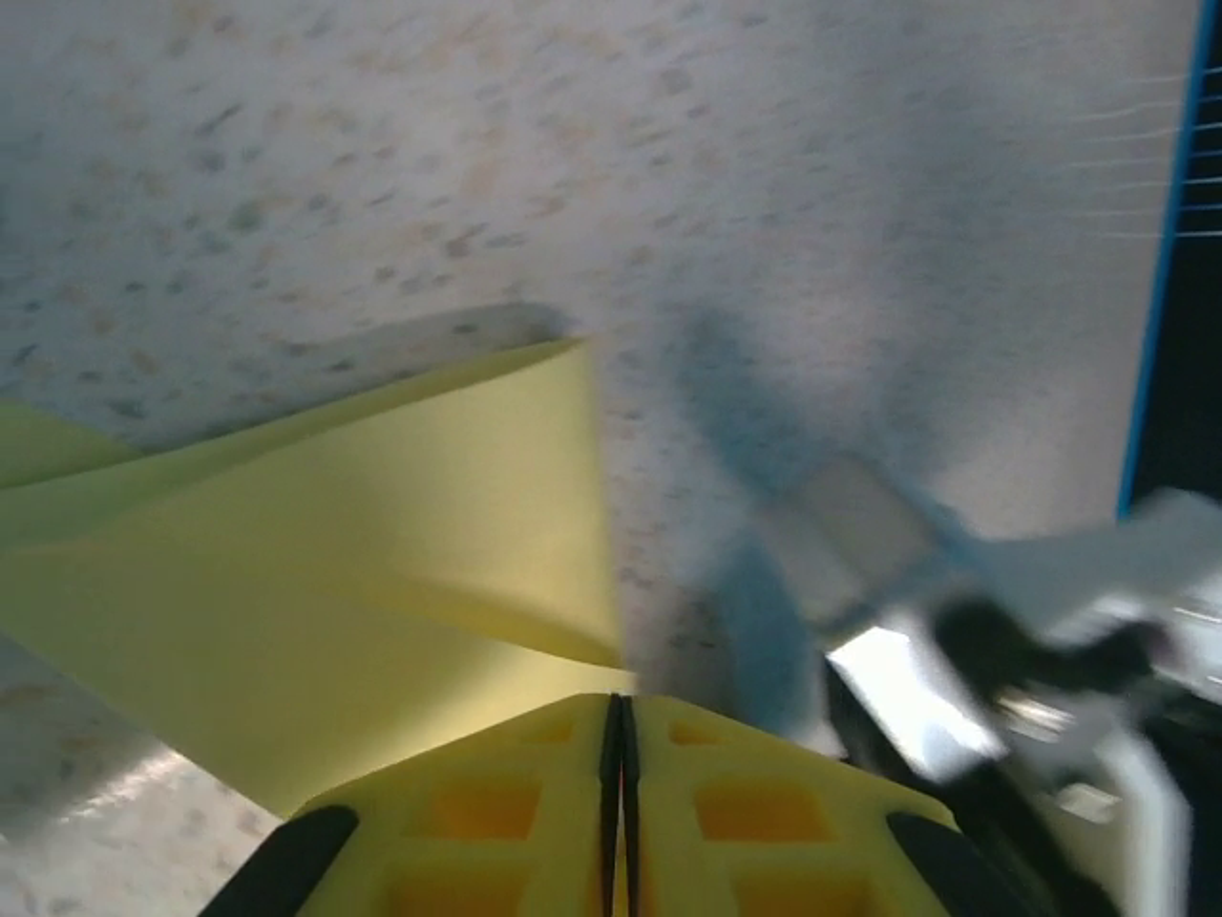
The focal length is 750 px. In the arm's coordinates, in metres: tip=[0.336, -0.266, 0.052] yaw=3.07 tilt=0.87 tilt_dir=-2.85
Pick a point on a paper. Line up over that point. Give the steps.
Paper: at (319, 593)
Where the gripper would land: (453, 644)
Gap right in the picture ≈ -0.021 m
Gap up in the picture ≈ 0.015 m
Picture right, in the arm's axes = (cos(yaw), sin(yaw)) = (cos(3.07), sin(3.07)) = (-0.997, 0.072)
Picture up, in the arm's axes = (-sin(yaw), cos(yaw)) = (-0.072, -0.997)
Move = gap right × picture right + gap up × picture up = -0.021 × (-0.997, 0.072) + 0.015 × (-0.072, -0.997) = (0.020, -0.016) m
New position = tip + move = (0.336, -0.266) + (0.020, -0.016) = (0.356, -0.282) m
Distance to move = √(0.020² + (-0.016)²) = 0.026 m
Lined up before moving (within 0.02 m)? 0.026 ≥ 0.02, so no
